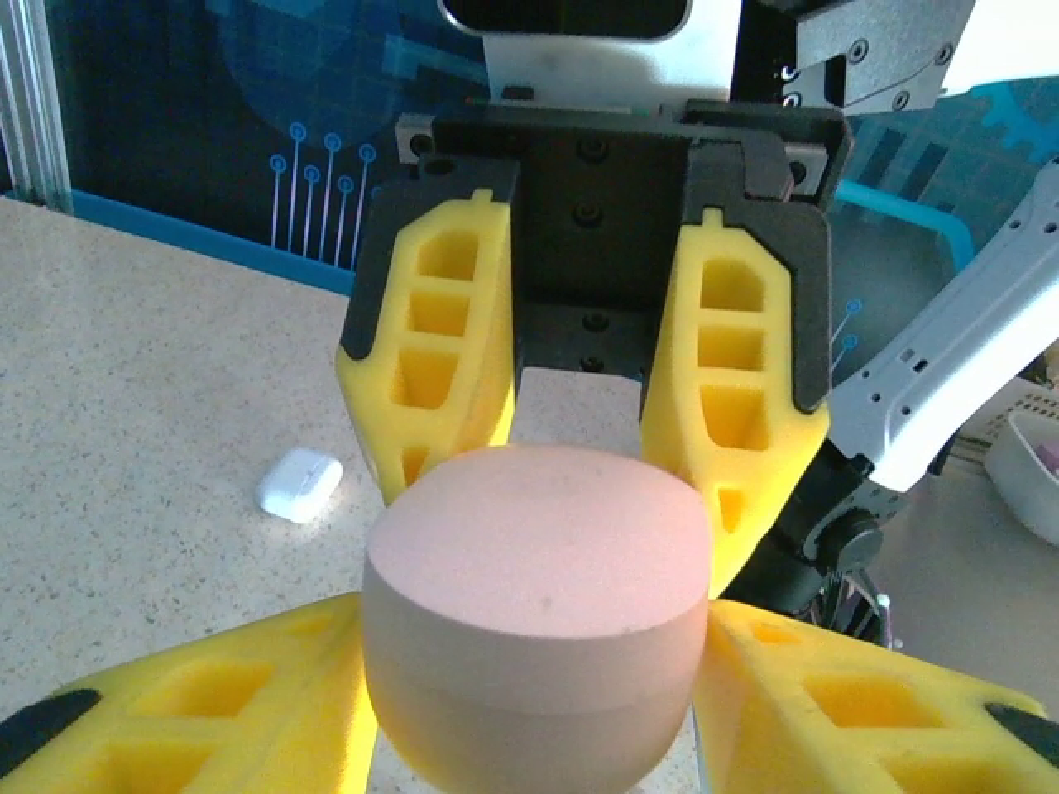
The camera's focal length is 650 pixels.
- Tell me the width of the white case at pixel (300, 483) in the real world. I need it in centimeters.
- around 4.3cm
